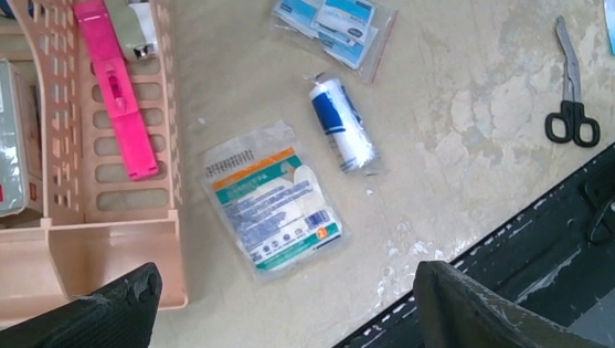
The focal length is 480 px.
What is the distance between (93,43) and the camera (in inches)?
16.01

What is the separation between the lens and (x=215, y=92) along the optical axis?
0.435 metres

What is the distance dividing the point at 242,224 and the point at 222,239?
0.023 meters

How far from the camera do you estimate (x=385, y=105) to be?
1.511 feet

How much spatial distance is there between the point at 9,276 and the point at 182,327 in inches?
5.29

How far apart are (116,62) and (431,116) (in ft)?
0.956

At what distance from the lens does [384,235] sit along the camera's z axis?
435mm

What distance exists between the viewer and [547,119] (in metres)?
0.485

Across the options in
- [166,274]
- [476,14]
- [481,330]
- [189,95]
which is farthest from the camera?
[476,14]

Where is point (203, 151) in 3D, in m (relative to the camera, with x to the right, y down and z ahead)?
(-0.091, -0.019, 0.421)

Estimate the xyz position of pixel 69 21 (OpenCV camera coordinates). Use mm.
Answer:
(-195, -125, 397)

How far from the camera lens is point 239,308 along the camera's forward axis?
0.402 meters

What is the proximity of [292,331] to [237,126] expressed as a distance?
0.614 ft

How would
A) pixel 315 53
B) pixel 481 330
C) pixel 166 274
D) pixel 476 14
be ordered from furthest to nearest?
pixel 476 14 → pixel 315 53 → pixel 166 274 → pixel 481 330

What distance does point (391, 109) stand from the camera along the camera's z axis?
0.460 metres

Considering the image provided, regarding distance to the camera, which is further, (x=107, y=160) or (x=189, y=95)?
(x=189, y=95)

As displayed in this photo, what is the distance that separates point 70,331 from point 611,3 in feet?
2.045

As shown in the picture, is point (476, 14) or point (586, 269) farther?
point (476, 14)

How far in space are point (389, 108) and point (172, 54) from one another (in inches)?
8.02

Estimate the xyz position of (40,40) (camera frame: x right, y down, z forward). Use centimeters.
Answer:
(-17.8, -8.9, 32.2)

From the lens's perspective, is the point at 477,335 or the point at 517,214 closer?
the point at 477,335

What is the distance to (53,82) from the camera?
0.347 metres

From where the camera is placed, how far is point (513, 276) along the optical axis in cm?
44.3
